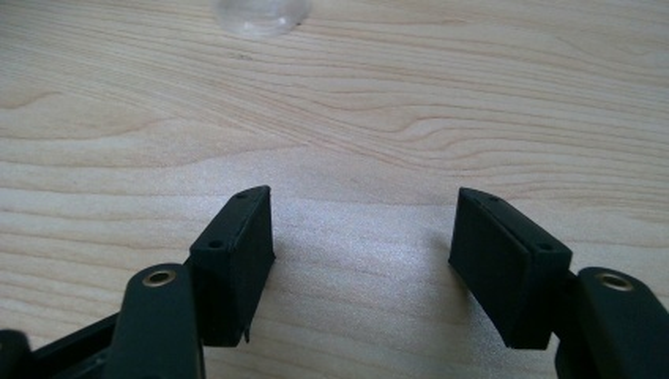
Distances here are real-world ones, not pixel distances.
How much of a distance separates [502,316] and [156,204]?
108mm

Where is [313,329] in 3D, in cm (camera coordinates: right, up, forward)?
(-0.6, -4.0, 9.7)

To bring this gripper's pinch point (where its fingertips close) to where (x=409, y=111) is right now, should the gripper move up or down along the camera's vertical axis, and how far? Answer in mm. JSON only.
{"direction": "up", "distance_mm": 38}

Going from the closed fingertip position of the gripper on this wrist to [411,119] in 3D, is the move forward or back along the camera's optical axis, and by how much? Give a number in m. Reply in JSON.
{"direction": "forward", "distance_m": 0.026}

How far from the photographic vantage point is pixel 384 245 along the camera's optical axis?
11.1 centimetres

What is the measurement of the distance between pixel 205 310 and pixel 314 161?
0.07 meters

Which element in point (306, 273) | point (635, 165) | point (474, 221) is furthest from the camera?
point (635, 165)

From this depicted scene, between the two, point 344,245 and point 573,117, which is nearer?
point 344,245

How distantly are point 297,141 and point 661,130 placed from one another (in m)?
0.15

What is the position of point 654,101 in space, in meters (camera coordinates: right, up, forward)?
(0.137, 0.037, 0.146)

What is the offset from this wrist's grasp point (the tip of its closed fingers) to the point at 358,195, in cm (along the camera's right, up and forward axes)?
(0.0, 0.5, 0.8)

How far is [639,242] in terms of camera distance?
0.11m

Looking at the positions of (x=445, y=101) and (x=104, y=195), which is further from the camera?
(x=445, y=101)

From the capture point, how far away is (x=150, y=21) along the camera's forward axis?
16.9 cm

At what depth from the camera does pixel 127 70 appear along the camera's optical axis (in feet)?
0.49

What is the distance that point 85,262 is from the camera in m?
0.11

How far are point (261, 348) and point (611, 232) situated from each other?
119 mm

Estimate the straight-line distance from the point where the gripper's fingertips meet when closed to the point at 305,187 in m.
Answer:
0.02

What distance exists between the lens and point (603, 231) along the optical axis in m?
0.12

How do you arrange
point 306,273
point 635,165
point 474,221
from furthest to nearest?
1. point 635,165
2. point 306,273
3. point 474,221

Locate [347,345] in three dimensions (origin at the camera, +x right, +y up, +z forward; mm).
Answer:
(4, -43, 95)

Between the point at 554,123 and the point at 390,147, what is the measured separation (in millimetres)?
69

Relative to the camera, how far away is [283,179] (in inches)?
4.83

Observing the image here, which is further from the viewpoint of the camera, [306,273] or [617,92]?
[617,92]

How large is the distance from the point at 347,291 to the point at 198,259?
0.169ft

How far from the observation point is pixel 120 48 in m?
0.16

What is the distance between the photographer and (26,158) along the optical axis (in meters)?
0.13
